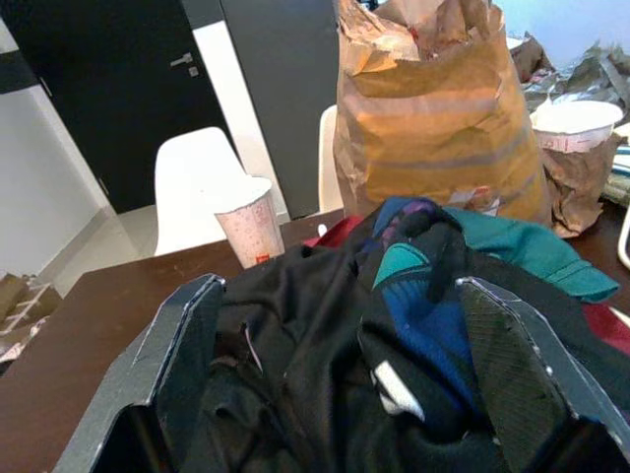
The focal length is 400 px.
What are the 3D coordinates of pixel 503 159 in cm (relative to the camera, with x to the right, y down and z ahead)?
(14.9, -6.1, 32.2)

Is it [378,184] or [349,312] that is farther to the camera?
[378,184]

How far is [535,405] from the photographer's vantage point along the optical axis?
0.08 m

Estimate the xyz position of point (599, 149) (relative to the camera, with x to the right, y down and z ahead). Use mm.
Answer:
(284, -86, 402)

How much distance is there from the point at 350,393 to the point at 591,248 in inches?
16.70

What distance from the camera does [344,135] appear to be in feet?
1.22

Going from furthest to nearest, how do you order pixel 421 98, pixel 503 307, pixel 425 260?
pixel 421 98 → pixel 425 260 → pixel 503 307

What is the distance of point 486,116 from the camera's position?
305 mm

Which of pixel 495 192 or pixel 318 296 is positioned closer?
pixel 318 296

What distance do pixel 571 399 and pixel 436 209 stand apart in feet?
0.64

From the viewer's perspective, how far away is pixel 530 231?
0.26 metres

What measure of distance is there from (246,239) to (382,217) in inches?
11.24

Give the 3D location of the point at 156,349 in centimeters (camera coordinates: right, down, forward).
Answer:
(-3.1, 2.2, 7.7)

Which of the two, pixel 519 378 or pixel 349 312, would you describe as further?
pixel 349 312

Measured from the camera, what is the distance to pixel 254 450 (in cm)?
17.5

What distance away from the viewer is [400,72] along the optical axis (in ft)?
0.98

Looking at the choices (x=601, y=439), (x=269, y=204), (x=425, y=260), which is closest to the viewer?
(x=601, y=439)

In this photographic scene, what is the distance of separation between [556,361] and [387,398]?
8.3 centimetres

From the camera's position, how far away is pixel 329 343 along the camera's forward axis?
188 millimetres

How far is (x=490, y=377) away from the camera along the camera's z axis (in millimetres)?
95

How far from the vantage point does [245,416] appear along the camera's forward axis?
18.2 cm

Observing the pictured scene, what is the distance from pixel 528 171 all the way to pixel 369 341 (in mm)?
254

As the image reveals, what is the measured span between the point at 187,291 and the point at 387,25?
1.055 feet
